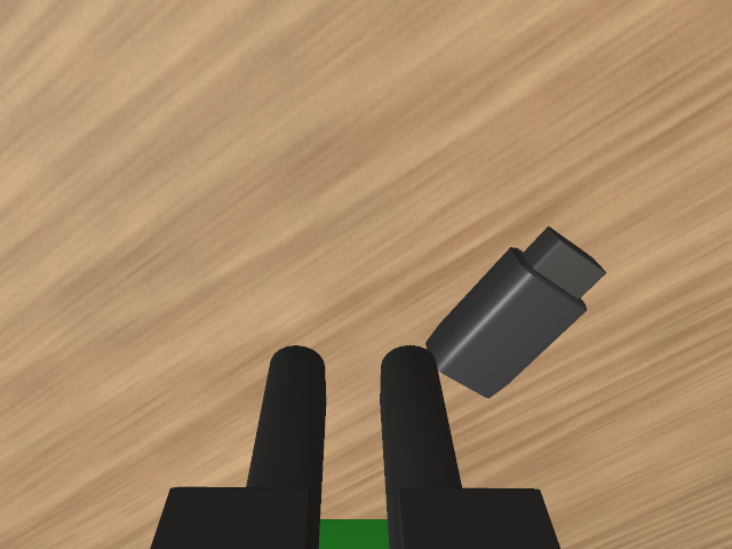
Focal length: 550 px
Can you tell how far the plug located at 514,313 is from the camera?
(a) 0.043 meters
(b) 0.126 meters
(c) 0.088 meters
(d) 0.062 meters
b
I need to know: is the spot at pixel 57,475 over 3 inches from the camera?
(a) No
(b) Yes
b
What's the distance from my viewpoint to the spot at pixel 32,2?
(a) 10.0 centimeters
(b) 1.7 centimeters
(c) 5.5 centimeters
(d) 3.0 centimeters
a
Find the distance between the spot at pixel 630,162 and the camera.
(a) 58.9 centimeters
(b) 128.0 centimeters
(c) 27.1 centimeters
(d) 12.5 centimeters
d
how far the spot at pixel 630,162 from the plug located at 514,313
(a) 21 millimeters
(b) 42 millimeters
b
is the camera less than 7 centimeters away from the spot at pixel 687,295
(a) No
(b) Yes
a
